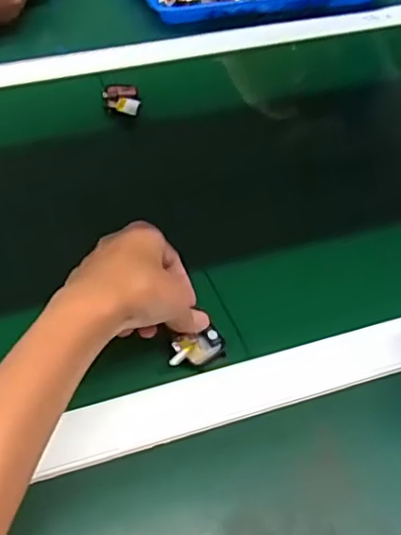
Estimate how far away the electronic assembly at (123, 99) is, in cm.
64.2
